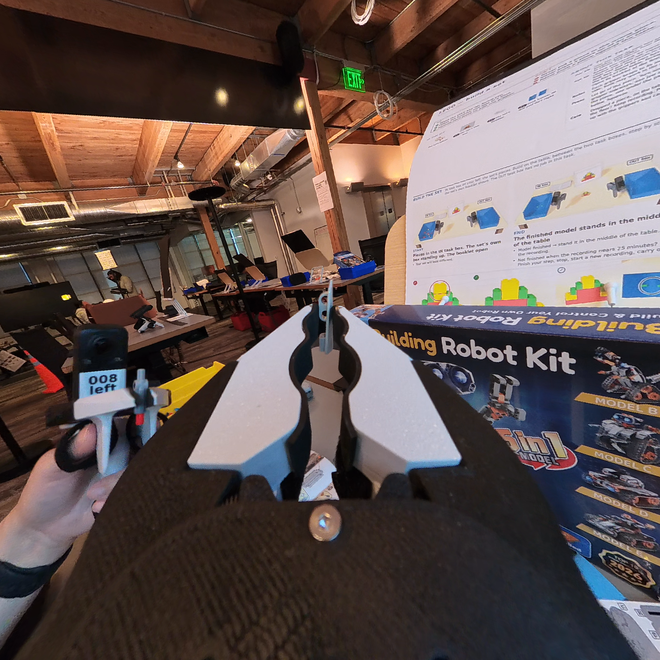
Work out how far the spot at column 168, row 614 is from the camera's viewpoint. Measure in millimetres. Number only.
40
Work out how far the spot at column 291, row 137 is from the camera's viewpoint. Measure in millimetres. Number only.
4110
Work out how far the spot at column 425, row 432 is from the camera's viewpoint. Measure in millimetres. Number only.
71
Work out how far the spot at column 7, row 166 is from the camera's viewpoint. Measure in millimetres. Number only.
4435
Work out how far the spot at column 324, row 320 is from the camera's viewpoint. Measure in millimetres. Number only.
138
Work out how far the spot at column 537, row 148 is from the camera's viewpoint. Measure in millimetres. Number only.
318
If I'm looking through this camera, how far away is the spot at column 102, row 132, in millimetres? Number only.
4216
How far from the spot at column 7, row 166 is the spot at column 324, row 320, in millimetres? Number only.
7210
